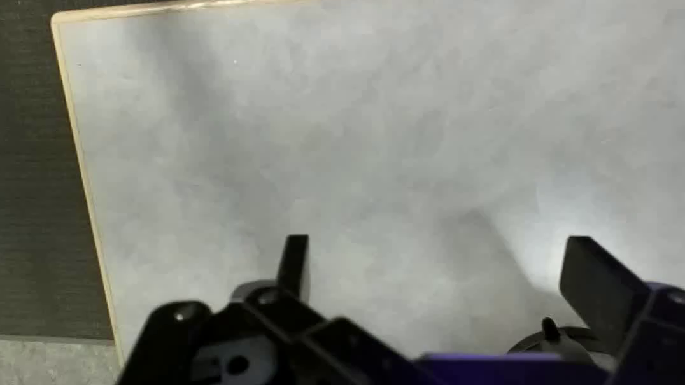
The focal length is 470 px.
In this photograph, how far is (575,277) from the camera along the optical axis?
0.494 ft

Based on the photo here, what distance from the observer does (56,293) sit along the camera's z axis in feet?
5.322

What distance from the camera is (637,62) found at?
1.392 ft

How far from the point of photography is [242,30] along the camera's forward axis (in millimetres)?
481

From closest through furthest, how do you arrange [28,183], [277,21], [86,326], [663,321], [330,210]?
[663,321]
[277,21]
[330,210]
[28,183]
[86,326]

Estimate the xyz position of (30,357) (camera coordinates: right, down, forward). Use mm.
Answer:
(-1139, 606, 1724)

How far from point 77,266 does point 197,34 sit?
4.504 feet

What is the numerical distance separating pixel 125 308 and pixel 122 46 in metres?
0.319

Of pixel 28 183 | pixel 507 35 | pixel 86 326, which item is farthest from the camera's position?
pixel 86 326

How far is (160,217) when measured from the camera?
553 millimetres

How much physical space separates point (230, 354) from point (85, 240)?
165.2cm

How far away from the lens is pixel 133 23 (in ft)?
1.639

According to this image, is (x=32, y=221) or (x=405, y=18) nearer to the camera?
(x=405, y=18)

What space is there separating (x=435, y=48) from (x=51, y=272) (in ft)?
5.336

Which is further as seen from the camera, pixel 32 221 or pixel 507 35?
pixel 32 221

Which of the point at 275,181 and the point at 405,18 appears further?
the point at 275,181

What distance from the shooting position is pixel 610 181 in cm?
45.4

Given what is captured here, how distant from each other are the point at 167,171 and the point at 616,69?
47.3 cm

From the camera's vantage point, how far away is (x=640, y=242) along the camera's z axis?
0.463 metres

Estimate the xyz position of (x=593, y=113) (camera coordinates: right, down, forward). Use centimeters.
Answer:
(23.9, -7.5, 44.1)

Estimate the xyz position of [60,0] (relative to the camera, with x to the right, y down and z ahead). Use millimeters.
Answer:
(-803, -546, 1358)

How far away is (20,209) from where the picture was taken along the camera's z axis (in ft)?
5.119

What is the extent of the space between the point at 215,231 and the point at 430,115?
27.6cm
